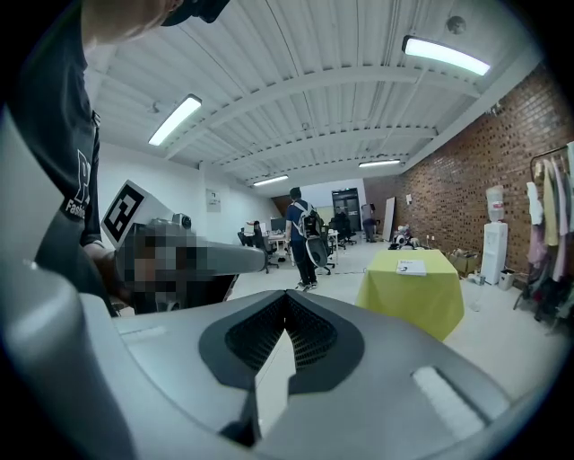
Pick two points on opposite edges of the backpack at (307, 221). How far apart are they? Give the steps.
True size: about 43.3 cm
Opposite edges: (307, 209), (307, 238)
Apparent size = 238 - 209 = 29 px
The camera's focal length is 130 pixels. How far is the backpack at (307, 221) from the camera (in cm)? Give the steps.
Depth = focal length * true size / apparent size = 130 * 43.3 / 29 = 194.1 cm
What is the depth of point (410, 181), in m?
3.330
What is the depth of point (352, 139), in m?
2.465
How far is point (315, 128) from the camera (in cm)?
232.0
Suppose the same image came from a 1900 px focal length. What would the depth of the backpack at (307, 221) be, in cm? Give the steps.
Depth = focal length * true size / apparent size = 1900 * 43.3 / 29 = 2836.9 cm
